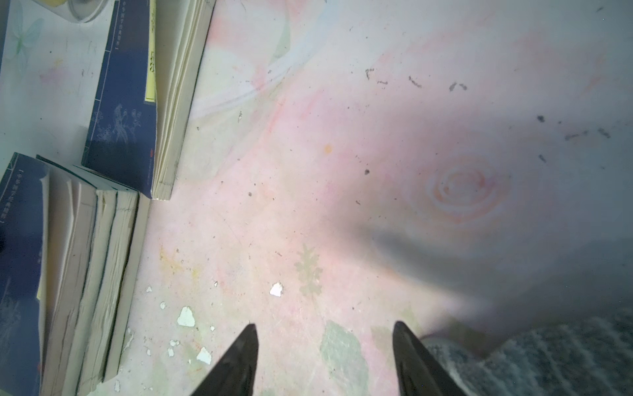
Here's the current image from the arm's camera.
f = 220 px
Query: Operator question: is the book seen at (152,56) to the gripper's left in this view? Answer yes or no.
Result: yes
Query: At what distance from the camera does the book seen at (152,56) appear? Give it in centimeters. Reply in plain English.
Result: 19.9 centimeters from the camera.
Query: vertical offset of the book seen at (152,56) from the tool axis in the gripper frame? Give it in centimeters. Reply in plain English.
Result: It's 10.7 centimeters up.
